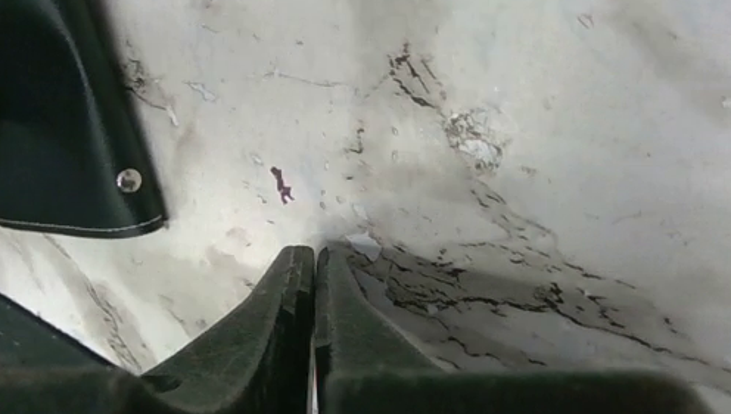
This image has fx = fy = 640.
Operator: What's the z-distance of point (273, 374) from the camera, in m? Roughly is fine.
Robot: 0.08 meters from the camera.
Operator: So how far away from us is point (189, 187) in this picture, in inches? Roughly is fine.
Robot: That's 7 inches.
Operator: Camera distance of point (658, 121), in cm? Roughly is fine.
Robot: I'd estimate 10 centimeters.
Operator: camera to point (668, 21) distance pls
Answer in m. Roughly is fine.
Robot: Its depth is about 0.10 meters.
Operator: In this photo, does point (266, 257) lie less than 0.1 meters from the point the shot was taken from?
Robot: no
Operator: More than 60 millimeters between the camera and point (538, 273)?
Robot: yes
